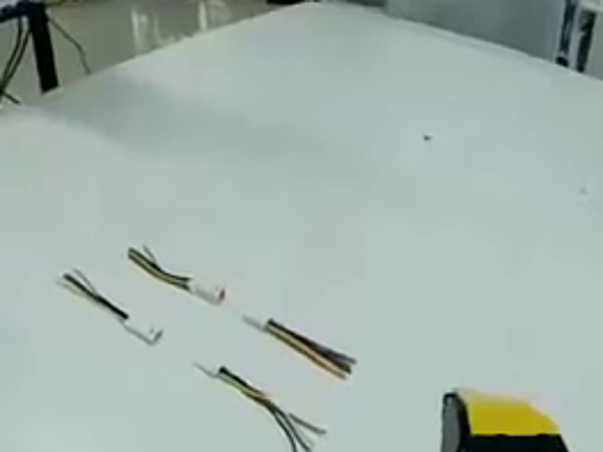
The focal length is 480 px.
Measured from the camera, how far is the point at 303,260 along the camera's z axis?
38.9cm

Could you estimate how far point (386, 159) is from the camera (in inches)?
20.89

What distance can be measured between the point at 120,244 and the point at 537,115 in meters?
0.639

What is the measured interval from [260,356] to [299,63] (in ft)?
1.900

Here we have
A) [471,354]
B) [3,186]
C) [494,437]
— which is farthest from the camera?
[3,186]

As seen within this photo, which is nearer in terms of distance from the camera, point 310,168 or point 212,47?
point 310,168

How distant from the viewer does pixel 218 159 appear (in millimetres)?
503

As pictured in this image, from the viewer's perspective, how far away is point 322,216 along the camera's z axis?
43.7cm

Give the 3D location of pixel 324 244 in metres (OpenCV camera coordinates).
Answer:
(0.020, 0.015, 0.407)

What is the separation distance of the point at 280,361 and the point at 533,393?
0.183 m

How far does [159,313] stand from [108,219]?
0.124 m

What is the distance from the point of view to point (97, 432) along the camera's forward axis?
0.247m

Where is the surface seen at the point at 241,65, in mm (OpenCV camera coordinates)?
(-90, -258, 743)

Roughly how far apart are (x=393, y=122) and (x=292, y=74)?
20.1cm

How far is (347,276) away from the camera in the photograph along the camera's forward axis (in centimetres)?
38.0

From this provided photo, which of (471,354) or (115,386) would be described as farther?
(471,354)

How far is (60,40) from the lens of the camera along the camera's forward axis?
9.924 feet

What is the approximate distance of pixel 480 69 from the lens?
839 mm

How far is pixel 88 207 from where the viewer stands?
414mm

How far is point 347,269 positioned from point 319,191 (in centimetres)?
11.1

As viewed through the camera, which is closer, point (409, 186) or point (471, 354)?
point (471, 354)

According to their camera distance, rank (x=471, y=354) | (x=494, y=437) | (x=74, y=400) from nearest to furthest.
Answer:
(x=494, y=437) → (x=74, y=400) → (x=471, y=354)

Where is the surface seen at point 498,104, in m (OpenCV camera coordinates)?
(0.321, -0.178, 0.705)
